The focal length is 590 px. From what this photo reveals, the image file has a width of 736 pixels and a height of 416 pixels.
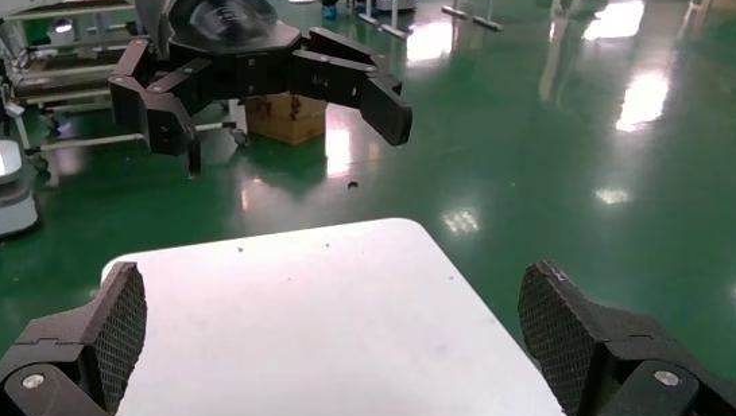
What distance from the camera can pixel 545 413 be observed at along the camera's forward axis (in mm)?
721

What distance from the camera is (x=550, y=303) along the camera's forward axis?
136 millimetres

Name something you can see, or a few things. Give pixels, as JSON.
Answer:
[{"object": "white table", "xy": [322, 348]}]

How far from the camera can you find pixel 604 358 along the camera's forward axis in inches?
4.58

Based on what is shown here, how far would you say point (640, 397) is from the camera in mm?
97

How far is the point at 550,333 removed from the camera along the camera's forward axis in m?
0.136

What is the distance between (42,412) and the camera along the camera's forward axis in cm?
8.4

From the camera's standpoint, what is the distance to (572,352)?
0.413 feet
